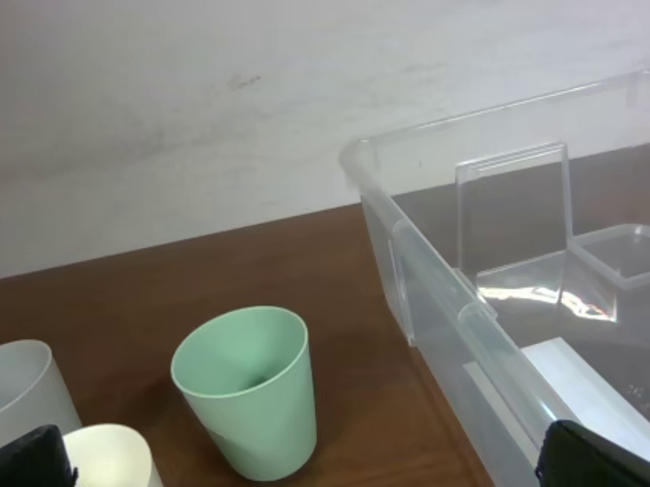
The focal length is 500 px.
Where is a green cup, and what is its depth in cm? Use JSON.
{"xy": [239, 367], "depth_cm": 31.9}
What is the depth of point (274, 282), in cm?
50.3
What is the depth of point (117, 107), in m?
0.564
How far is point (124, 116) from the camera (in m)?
0.569
